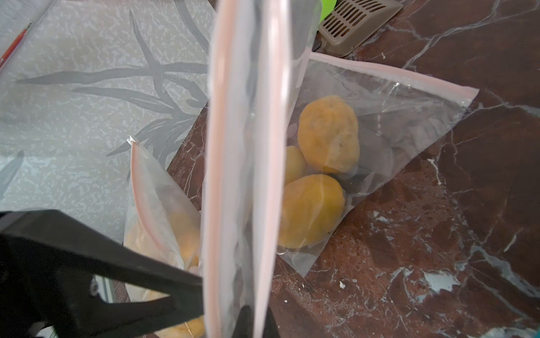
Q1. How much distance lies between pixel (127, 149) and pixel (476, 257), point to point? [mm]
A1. 647

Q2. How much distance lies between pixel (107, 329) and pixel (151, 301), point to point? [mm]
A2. 23

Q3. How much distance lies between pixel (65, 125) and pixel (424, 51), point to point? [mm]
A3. 645

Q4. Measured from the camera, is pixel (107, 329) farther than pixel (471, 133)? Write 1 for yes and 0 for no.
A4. 0

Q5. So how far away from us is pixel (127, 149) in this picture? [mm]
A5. 581

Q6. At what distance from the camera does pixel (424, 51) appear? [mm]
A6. 301

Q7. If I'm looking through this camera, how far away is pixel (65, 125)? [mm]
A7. 495

